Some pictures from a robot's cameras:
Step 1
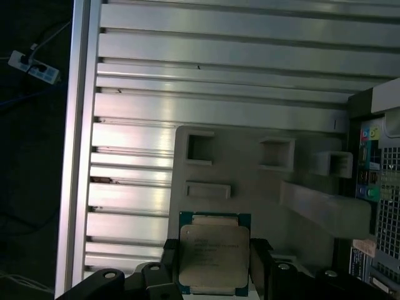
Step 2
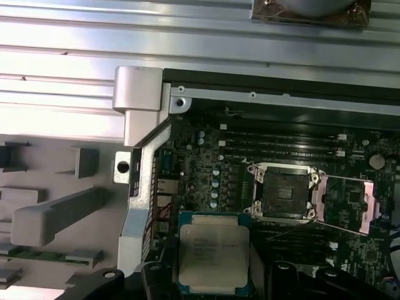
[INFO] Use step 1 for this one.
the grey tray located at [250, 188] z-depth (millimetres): 320
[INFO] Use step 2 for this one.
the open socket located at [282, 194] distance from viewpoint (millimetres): 321
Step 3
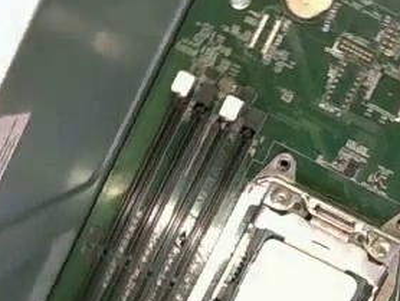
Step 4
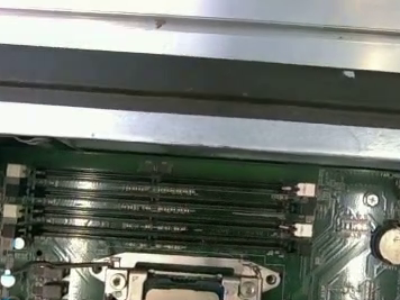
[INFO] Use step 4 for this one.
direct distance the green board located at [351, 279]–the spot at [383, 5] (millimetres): 169
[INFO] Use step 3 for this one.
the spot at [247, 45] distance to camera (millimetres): 236
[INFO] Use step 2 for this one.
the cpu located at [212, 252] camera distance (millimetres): 152
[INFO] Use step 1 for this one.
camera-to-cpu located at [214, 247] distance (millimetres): 151
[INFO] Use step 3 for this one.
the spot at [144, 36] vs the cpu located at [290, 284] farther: cpu located at [290, 284]
